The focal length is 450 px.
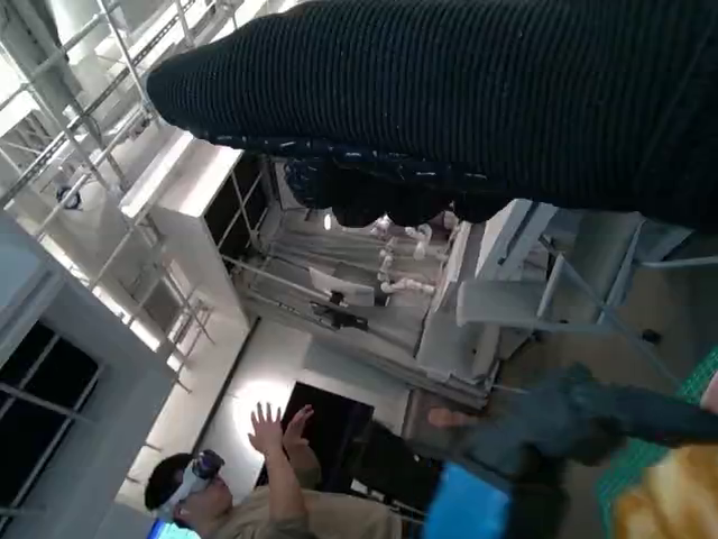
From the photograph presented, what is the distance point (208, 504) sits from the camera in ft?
3.728

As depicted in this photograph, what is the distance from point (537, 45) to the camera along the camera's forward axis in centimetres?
7.2

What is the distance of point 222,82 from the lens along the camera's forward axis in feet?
0.294

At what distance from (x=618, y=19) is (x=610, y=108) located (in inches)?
0.50

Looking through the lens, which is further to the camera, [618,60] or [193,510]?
[193,510]

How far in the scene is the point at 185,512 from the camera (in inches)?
44.29

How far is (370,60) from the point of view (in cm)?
8.1

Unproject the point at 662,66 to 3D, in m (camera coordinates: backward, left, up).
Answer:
(-0.065, -0.044, 0.029)

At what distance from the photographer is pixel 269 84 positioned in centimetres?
8.7

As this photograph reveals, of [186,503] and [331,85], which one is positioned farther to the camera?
[186,503]

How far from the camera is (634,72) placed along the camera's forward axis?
6.7 cm

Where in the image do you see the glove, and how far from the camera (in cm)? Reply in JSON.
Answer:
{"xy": [470, 102], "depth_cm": 7.7}

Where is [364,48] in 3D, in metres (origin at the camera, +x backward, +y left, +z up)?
(-0.081, -0.001, 0.040)

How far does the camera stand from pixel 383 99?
0.267 ft

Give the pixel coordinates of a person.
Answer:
[275,514]
